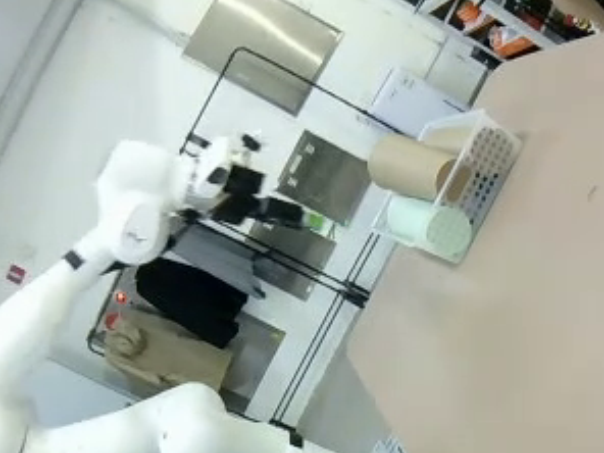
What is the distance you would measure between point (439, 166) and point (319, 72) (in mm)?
3609

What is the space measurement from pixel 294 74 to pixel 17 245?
6.567 ft

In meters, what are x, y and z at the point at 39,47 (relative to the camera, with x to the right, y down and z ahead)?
(-1.563, -1.097, 4.179)

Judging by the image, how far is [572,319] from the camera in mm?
643

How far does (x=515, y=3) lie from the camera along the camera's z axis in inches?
124.12

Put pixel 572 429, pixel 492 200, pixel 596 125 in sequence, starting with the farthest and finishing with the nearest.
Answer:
pixel 492 200
pixel 596 125
pixel 572 429

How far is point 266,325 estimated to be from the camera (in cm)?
448.0

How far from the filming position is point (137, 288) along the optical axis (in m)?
4.25

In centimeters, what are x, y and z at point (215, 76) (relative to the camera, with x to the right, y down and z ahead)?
(-52.9, -91.3, 442.1)

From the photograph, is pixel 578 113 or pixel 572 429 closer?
pixel 572 429

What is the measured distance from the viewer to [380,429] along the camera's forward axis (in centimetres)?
326.0

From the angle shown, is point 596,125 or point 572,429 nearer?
point 572,429

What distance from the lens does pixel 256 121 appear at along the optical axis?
175.33 inches

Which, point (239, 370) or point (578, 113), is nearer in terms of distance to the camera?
point (578, 113)

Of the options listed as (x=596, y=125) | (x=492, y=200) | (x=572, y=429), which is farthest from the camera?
(x=492, y=200)

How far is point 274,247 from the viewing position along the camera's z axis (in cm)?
447.8

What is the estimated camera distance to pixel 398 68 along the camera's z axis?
445.3 centimetres

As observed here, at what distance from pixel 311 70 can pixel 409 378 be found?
12.126 ft

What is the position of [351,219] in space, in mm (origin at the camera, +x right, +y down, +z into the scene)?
(304, -46, 4543)

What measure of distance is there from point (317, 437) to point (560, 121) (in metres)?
3.47

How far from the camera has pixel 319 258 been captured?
4.51 meters

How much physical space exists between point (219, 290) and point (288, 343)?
57.0 centimetres

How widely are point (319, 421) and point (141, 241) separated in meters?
3.33
